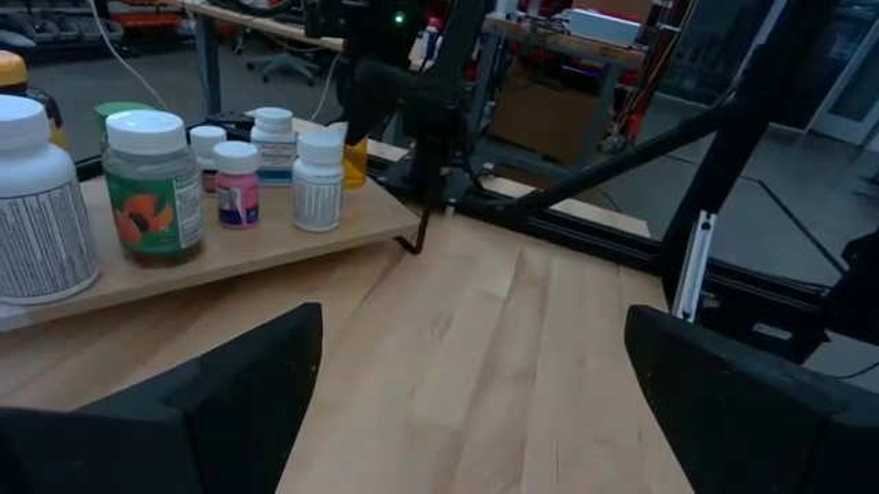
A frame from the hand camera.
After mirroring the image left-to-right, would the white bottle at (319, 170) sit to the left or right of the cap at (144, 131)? Left.
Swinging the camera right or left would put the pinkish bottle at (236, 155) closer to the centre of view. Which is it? Left.
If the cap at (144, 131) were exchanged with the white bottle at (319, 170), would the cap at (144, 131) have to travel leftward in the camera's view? No.
